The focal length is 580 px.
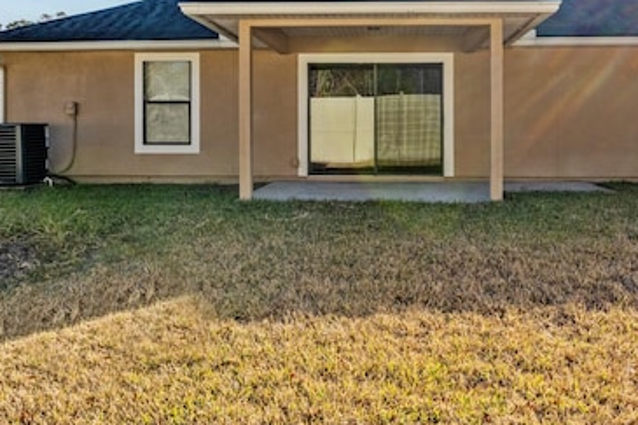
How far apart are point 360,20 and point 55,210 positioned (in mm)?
4586

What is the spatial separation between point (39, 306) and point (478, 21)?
583cm

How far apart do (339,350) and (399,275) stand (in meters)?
1.45

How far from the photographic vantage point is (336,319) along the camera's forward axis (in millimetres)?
3556

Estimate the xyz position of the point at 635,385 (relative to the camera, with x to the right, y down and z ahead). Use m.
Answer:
(1.43, 0.78, 2.65)

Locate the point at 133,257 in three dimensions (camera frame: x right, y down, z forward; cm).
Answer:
(-160, 38, 523)

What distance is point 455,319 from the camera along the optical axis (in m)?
3.51

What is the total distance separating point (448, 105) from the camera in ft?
32.3

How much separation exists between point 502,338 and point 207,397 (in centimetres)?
158

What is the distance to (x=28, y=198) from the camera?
29.0 ft

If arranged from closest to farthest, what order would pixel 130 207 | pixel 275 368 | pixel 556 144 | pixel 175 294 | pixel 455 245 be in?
pixel 275 368 → pixel 175 294 → pixel 455 245 → pixel 130 207 → pixel 556 144

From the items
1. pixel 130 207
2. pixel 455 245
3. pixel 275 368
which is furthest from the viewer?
pixel 130 207

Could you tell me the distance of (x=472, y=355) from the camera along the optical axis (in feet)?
9.82

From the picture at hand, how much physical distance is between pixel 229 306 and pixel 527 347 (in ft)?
5.96

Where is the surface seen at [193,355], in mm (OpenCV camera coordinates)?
(-636, 722, 3105)

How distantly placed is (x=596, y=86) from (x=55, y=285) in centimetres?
872

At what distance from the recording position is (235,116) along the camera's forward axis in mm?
10180

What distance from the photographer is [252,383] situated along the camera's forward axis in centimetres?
277

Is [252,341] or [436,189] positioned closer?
[252,341]

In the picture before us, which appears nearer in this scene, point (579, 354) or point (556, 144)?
point (579, 354)

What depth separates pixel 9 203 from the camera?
8.32 metres

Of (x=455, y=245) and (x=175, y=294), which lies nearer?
(x=175, y=294)

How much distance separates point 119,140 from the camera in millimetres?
10476
